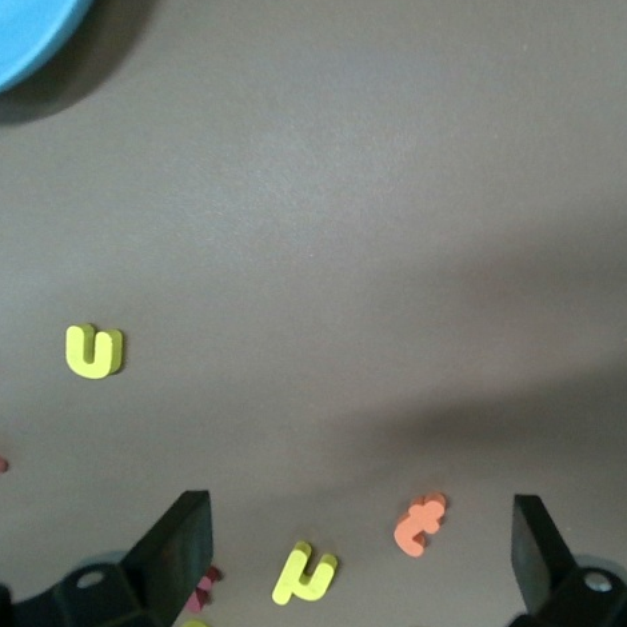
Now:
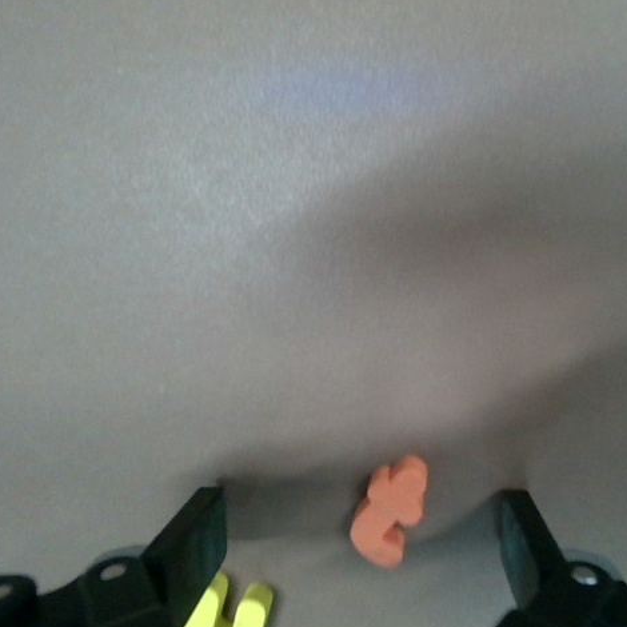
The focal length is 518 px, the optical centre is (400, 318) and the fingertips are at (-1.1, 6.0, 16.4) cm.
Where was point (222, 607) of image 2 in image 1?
[305, 565]
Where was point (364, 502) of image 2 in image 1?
[404, 515]
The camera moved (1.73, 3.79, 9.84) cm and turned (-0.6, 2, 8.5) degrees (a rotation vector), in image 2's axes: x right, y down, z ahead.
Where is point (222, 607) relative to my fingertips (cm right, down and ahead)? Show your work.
Match in image 1: (305, 565)
Lens distortion: small
Without the rotation = (305, 565) rotated by (0.6, -2, -8.5) degrees = (324, 572)
Parallax in x = 324 - 222 = 102 px
Pixels from centre = 324 - 400 = -76 px
Depth = (focal length · move right - pixels from centre · move ahead) / parallax = (518 · 1.73 - (-76) · 9.84) / 102 = (896.14 - (-747.84)) / 102 = 1643.98 / 102 = 16.1 cm
Right of the camera = (x - centre x) · depth / focal length = (222 - 400) · 16.1 / 518 = -5.5 cm
Down from the camera = (y - centre y) · depth / focal length = (607 - 318) · 16.1 / 518 = 9.0 cm
Offset = (right, down, depth) - fingertips = (-5.5, 9.0, 16.1) - (-1.1, 6.0, 16.4) = (-4.4, 3.0, -0.3) cm
If I closed now, would that point be between the fingertips? no
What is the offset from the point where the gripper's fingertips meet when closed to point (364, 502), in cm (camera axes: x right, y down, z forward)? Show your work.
Match in image 1: (404, 515)
Lens distortion: small
Without the rotation = (404, 515) rotated by (0.6, -2, -8.5) degrees = (415, 507)
Parallax in x = 415 - 364 = 51 px
Pixels from centre = 415 - 400 = 15 px
Depth = (focal length · move right - pixels from centre · move ahead) / parallax = (518 · 1.73 - 15 · 9.84) / 51 = (896.14 - 147.6) / 51 = 748.54 / 51 = 14.7 cm
Right of the camera = (x - centre x) · depth / focal length = (364 - 400) · 14.7 / 518 = -1.0 cm
Down from the camera = (y - centre y) · depth / focal length = (502 - 318) · 14.7 / 518 = 5.2 cm
Offset = (right, down, depth) - fingertips = (-1.0, 5.2, 14.7) - (-1.1, 6.0, 16.4) = (0.1, -0.8, -1.7) cm
If I closed now, would that point be between the fingertips? yes
